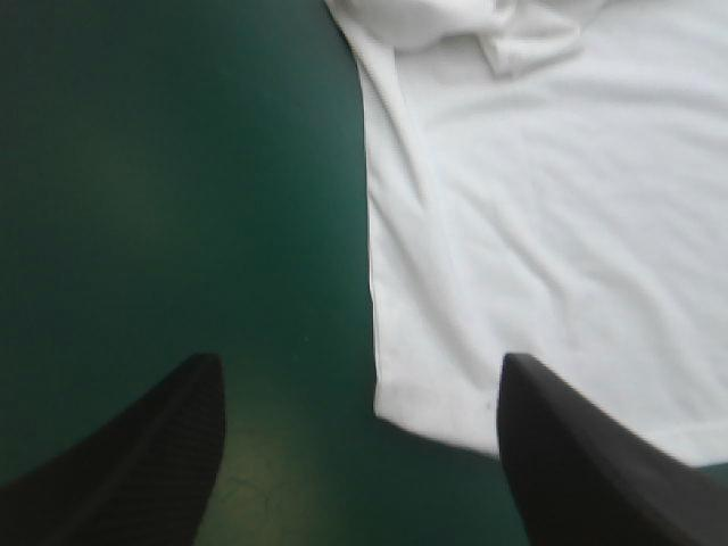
- Could you tell me how far apart the T-shirt @ [546, 226] and the spot at [336, 292] really are, in millimeters? A rough figure will do. Write numbers in words.
- One hundred thirty-three millimetres.
- What's the z-distance of the T-shirt @ [546, 226] from the camera, in millimeters? A rough figure will do. Write numbers in words.
- Three hundred thirty-five millimetres.
- what depth is the spot at [634, 181] at
Report lengths in millimeters. A rough figure will do. Write numbers in words.
- Three hundred thirty-three millimetres.
- How far is the spot at [655, 48] from me, looking through this camera, in millimeters? A rough figure will do. Write numbers in words.
- Three hundred forty-five millimetres.
